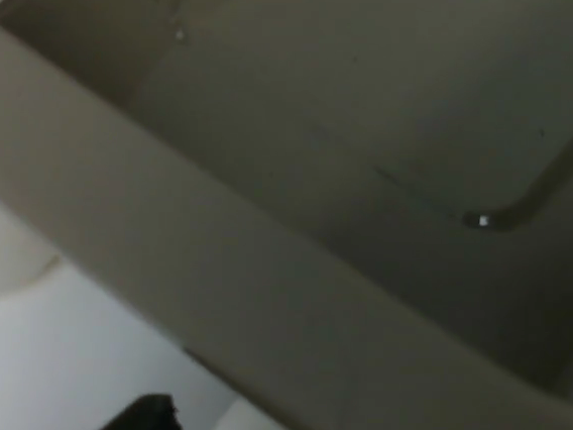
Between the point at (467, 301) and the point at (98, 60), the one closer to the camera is the point at (467, 301).
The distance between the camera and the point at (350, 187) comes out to twenty centimetres.
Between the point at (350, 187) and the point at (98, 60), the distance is seven centimetres.
